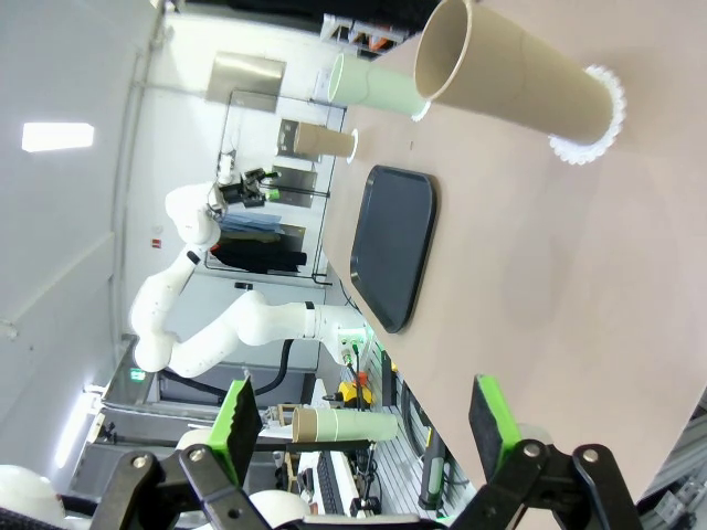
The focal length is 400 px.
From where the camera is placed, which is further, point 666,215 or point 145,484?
point 666,215

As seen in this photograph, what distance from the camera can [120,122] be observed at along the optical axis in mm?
3273

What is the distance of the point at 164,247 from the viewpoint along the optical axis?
420.6cm

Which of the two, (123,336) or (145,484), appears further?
(123,336)

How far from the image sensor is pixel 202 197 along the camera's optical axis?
3.434ft

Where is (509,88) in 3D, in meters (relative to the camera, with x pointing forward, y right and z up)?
(0.240, 0.107, 0.129)

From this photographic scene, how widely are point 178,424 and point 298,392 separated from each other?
190.6 centimetres

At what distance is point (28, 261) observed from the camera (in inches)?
81.52

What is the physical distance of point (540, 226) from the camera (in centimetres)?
35.9

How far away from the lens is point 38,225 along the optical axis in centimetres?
214.8

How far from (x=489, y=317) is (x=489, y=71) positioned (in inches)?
10.80

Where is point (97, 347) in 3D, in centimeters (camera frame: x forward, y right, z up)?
(360.0, -273.1, -75.7)

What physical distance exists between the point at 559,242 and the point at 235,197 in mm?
966

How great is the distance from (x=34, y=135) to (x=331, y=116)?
3.067 meters

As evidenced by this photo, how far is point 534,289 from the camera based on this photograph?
14.24 inches

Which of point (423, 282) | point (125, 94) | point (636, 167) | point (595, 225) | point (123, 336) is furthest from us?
point (123, 336)

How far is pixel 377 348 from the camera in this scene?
3.628ft

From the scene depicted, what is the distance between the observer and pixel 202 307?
453.3 cm

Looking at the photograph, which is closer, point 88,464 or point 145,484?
point 145,484

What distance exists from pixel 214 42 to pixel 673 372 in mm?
4587

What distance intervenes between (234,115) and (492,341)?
4.192 m

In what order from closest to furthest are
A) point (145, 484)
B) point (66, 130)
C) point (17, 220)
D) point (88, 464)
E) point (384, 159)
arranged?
1. point (145, 484)
2. point (384, 159)
3. point (17, 220)
4. point (66, 130)
5. point (88, 464)

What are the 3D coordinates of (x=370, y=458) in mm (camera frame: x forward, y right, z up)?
(961, 43, -473)
